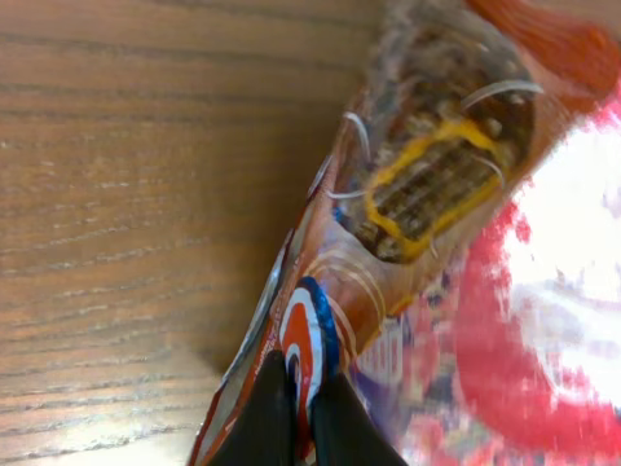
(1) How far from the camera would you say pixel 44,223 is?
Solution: Around 15.3 cm.
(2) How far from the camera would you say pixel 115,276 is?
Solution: Around 15.6 cm.
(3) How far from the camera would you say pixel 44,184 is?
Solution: Around 15.4 cm.
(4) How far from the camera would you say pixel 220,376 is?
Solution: Around 16.2 cm.
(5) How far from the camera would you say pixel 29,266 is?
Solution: Around 15.1 cm.
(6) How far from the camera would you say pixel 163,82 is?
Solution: Around 16.3 cm.
